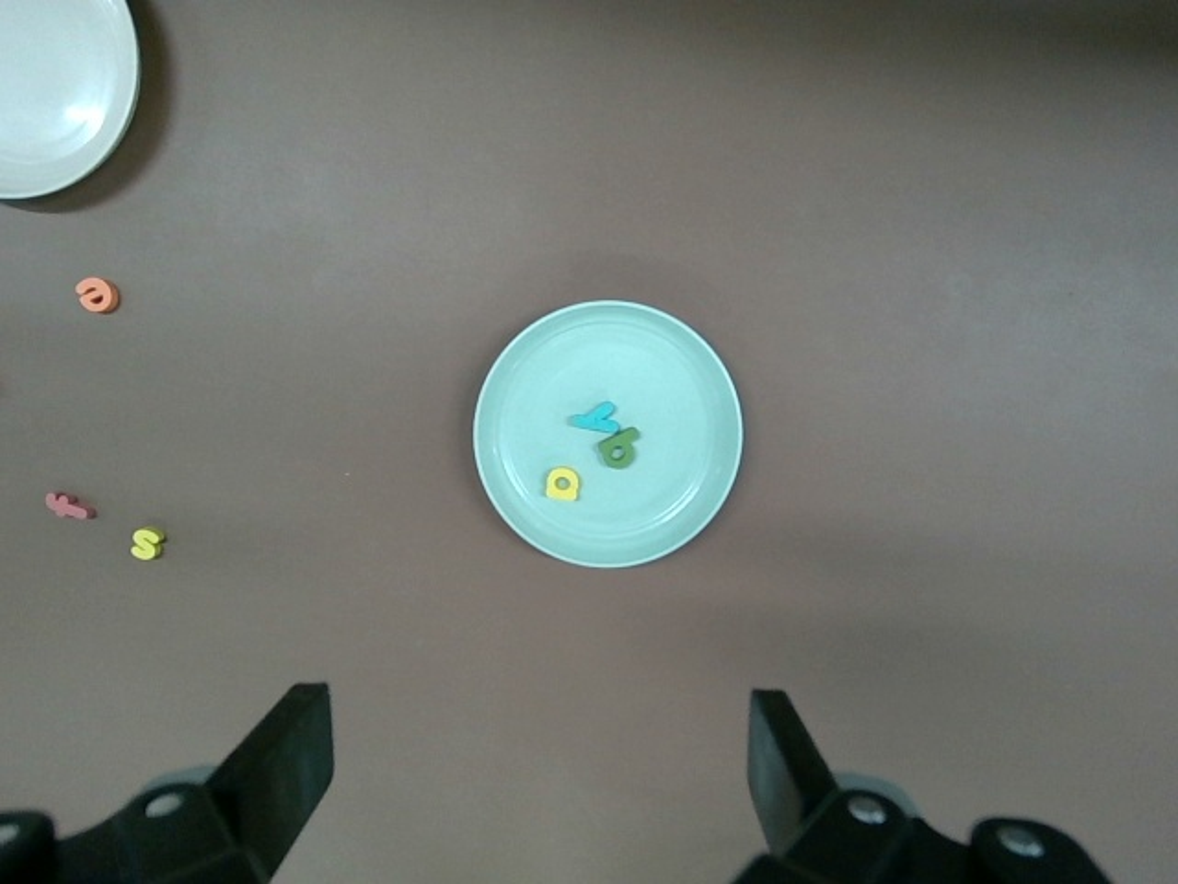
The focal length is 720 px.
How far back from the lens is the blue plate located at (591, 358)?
21.0 in
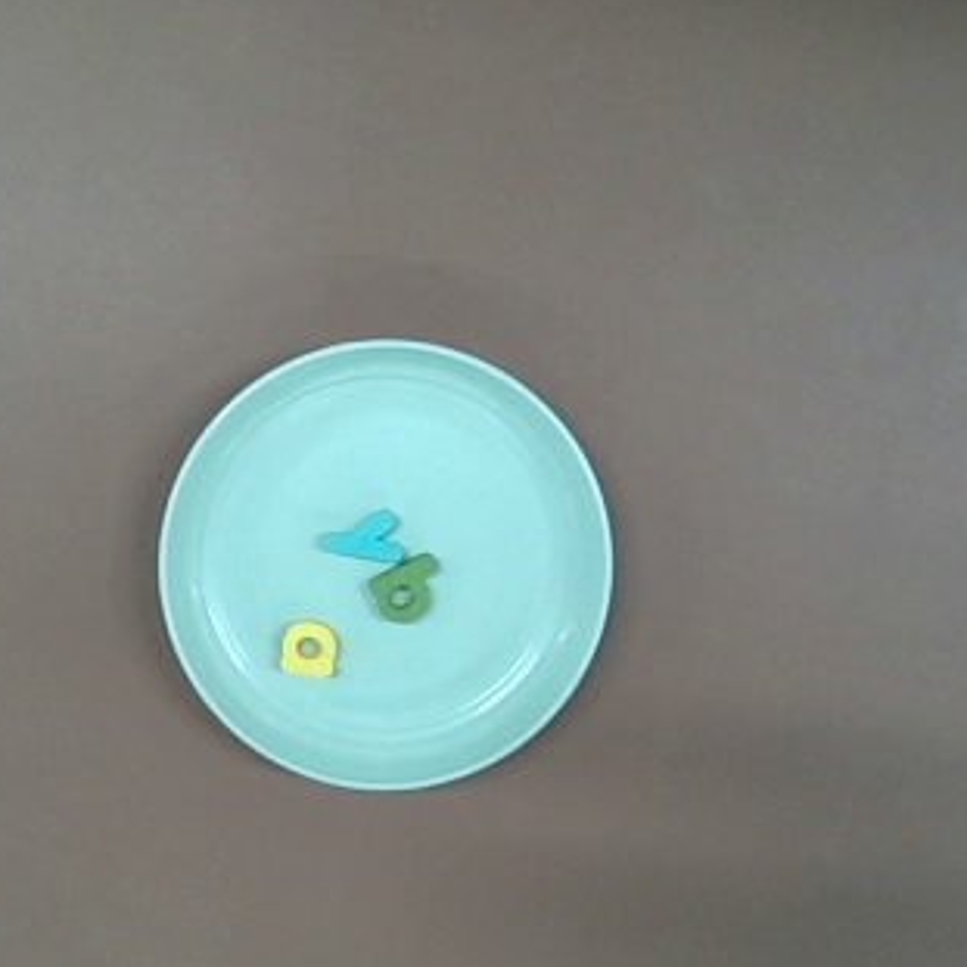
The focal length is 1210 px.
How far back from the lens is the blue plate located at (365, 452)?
21.1 in
